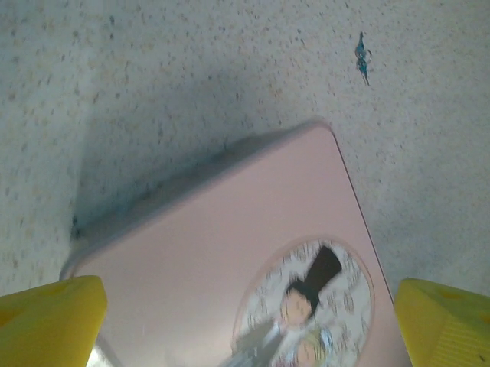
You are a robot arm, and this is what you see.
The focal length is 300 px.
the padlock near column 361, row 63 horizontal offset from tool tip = 12.4 centimeters right.
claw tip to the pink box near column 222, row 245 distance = 6.9 centimeters.
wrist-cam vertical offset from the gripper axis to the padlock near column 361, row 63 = 4.2 centimeters up.
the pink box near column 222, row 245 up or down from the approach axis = Down.
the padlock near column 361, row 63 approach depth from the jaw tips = 29.2 centimeters.
